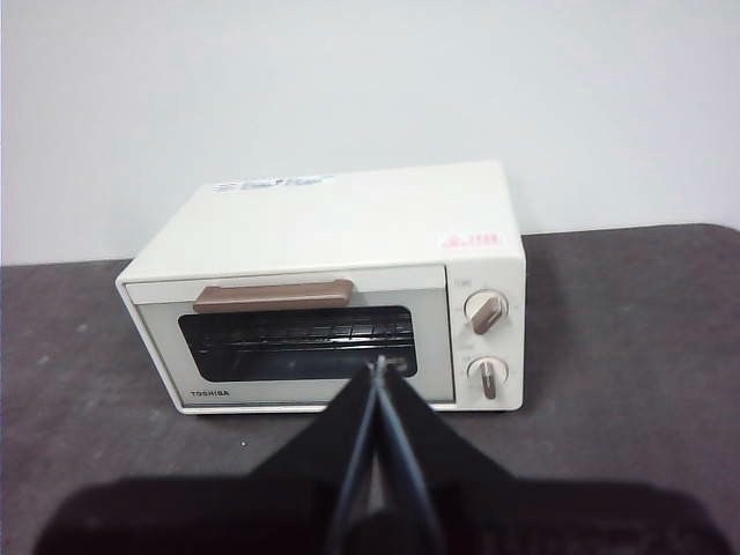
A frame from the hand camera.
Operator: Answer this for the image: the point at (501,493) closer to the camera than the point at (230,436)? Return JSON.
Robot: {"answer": true}
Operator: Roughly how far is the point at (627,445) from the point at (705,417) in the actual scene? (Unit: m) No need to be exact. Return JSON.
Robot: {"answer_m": 0.09}
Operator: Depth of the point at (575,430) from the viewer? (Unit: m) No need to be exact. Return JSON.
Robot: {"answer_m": 0.51}
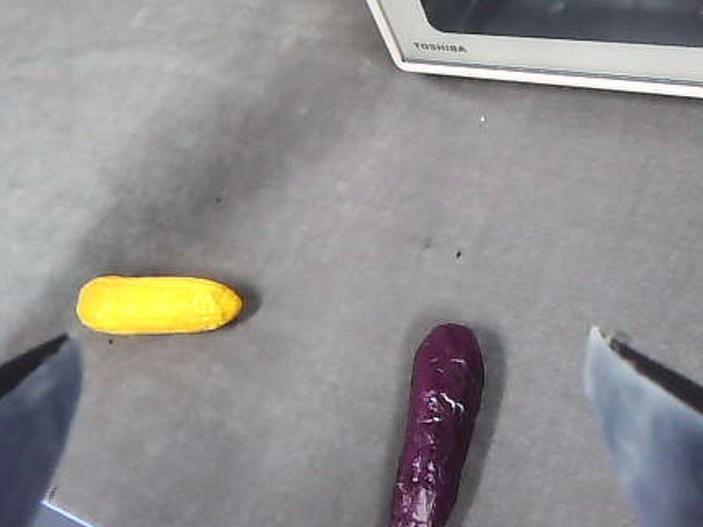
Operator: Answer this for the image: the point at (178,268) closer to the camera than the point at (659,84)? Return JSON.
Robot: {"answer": false}
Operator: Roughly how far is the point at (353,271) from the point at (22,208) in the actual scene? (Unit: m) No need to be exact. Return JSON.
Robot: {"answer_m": 0.35}
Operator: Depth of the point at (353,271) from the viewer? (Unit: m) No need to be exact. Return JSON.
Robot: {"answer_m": 0.53}
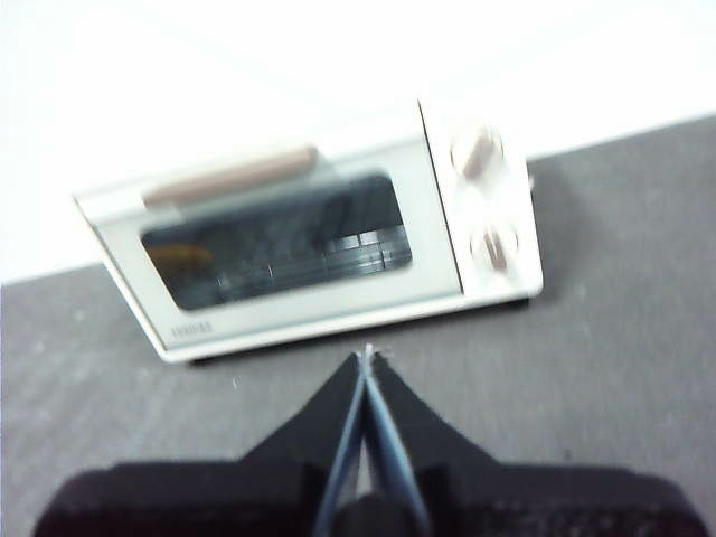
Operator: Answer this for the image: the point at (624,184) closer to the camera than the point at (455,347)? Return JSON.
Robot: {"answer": false}
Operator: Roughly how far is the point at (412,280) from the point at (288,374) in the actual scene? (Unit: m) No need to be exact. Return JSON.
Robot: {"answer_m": 0.14}
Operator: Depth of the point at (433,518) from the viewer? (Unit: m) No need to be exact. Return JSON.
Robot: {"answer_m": 0.07}
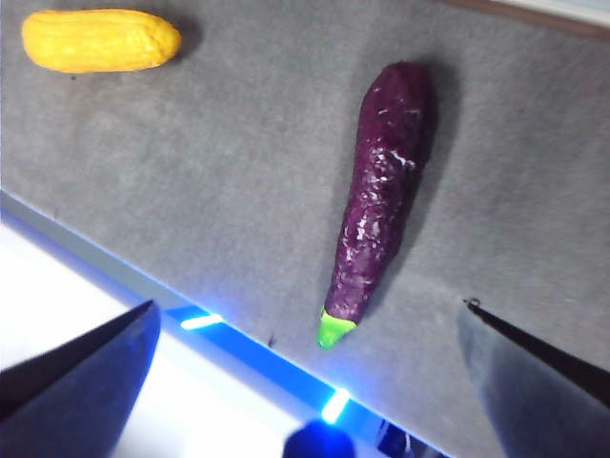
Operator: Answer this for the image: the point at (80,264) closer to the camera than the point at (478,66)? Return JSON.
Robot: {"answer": false}
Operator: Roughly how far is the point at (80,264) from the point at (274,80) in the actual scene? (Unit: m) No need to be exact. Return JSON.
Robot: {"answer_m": 0.23}
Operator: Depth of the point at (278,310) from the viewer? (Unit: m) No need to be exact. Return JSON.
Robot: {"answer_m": 0.29}
